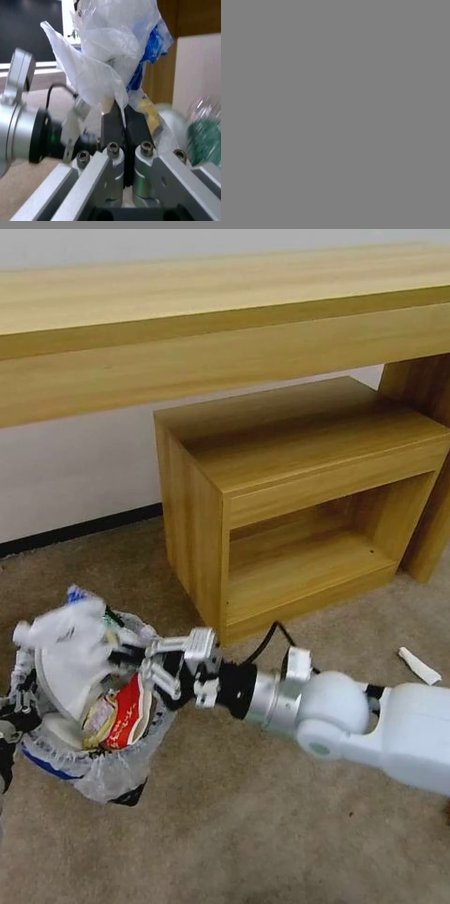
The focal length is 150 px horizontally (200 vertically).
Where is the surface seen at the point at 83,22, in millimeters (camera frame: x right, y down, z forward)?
(-24, -58, 129)

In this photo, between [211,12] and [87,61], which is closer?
[87,61]

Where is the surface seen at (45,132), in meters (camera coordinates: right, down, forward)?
(-0.084, 0.021, 0.189)

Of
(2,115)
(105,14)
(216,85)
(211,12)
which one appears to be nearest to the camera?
(105,14)

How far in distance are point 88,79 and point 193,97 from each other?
0.98 meters

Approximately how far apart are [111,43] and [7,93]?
14.5 cm

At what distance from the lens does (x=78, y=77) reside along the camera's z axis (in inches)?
5.11

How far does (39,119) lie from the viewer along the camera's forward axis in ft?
0.61

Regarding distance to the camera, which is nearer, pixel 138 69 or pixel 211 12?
pixel 138 69

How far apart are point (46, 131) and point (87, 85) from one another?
3.72 inches

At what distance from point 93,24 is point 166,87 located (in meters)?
0.64

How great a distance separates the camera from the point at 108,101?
0.13 metres

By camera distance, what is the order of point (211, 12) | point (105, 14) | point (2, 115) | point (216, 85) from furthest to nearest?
point (216, 85) → point (211, 12) → point (2, 115) → point (105, 14)

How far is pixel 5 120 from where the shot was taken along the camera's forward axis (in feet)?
0.55

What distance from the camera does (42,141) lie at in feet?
0.61

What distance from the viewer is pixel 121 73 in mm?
130

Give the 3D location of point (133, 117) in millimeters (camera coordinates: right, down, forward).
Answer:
(18, 4, 120)

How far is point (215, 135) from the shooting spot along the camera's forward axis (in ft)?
0.53

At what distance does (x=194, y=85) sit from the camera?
0.93m

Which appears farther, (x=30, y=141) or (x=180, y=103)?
(x=180, y=103)

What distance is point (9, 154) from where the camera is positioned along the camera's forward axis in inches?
6.78

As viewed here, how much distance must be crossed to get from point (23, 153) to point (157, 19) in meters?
0.18

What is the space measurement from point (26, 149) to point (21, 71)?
77 millimetres
